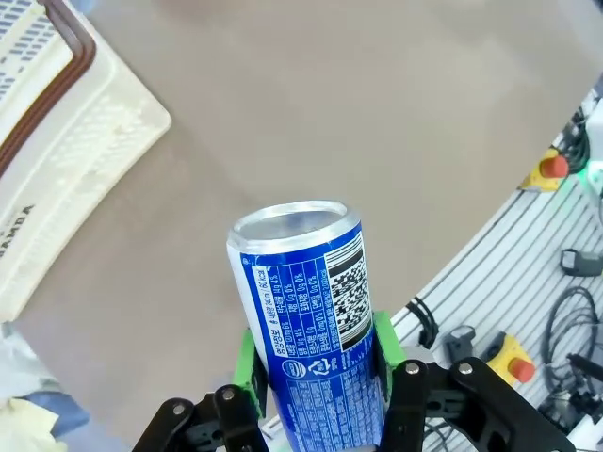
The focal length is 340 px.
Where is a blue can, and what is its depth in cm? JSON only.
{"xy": [296, 253], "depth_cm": 10.1}
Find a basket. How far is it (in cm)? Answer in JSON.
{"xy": [80, 118], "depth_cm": 21.3}
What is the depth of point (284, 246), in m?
0.102
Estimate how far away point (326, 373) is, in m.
0.112
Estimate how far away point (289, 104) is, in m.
0.376
